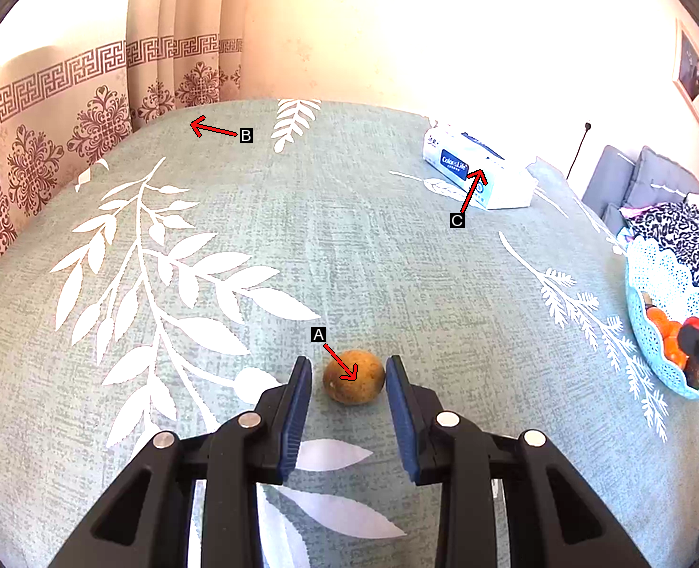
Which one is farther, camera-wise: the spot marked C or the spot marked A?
spot marked C
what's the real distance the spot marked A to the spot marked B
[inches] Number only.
16
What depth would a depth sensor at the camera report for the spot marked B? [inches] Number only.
13
